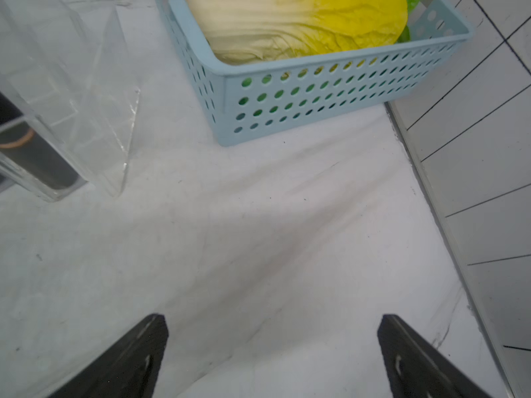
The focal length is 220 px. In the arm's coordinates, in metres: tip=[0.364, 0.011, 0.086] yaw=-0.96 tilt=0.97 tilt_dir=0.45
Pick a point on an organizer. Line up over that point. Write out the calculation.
Organizer: pixel (263, 98)
Spot straight below the gripper: (249, 325)
Error right in the image: about -0.007 m (measured parallel to the ground, though from here the point appears right of the landing spot)
Error up in the image: about 0.143 m
Image right, in the arm's axes = (cos(yaw), sin(yaw)) = (cos(-0.96), sin(-0.96)) = (0.574, -0.819)
Image up, in the arm's axes = (-sin(yaw), cos(yaw)) = (0.819, 0.574)
Move = error right * image right + error up * image up = -0.007 * (0.574, -0.819) + 0.143 * (0.819, 0.574) = (0.113, 0.088) m
New position = tip + move = (0.364, 0.011) + (0.113, 0.088) = (0.477, 0.099) m
Length of the move = sqrt(0.113^2 + 0.088^2) = 0.143 m
Lined up before the move (within 0.02 m)? 0.143 >= 0.02, so no
